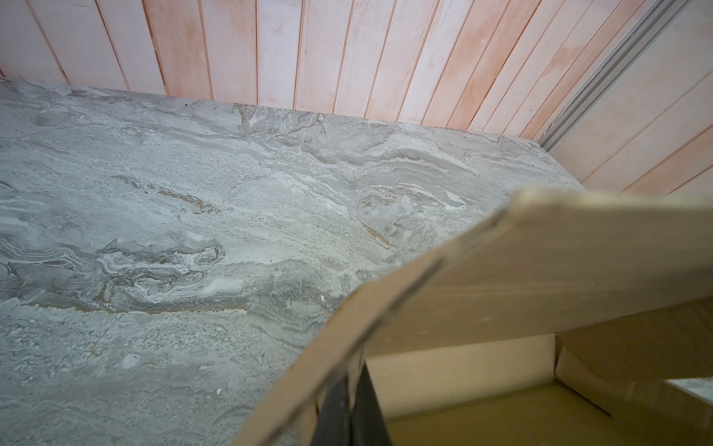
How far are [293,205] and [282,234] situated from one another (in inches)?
1.86

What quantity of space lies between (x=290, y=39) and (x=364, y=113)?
184mm

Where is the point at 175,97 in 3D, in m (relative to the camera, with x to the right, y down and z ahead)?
(-0.275, -0.196, 0.397)

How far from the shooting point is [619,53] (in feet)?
1.847

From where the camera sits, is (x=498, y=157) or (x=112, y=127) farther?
(x=498, y=157)

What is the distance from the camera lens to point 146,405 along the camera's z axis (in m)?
0.180

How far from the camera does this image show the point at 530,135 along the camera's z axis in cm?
69.9

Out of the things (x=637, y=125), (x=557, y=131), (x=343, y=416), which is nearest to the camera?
(x=343, y=416)

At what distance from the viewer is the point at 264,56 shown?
0.403 m

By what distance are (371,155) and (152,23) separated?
0.353 m

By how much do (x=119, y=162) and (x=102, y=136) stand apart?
0.054m

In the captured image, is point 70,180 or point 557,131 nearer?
point 70,180

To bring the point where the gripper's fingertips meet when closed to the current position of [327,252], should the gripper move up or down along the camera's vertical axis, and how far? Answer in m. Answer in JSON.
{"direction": "up", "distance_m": 0.026}

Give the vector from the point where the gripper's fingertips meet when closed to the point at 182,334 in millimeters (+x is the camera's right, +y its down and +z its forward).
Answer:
(-140, 32, 117)

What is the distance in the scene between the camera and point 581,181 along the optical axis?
655 mm

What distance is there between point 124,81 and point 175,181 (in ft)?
0.704

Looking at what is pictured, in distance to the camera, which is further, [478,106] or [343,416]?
[478,106]

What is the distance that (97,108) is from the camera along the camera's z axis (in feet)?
1.124

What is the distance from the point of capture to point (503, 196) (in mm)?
477

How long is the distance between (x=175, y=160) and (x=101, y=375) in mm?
235

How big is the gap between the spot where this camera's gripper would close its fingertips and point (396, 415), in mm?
150

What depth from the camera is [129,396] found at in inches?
7.10

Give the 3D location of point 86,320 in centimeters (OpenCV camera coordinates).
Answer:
(-21.1, 6.8, 20.0)

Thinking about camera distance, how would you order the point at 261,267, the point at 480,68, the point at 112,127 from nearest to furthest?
1. the point at 261,267
2. the point at 112,127
3. the point at 480,68

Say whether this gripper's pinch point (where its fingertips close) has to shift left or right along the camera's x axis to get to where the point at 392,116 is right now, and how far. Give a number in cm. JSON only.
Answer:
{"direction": "right", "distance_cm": 9.4}

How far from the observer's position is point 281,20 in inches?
14.88

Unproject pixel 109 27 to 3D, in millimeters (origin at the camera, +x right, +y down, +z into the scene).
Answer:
(-319, -253, 333)
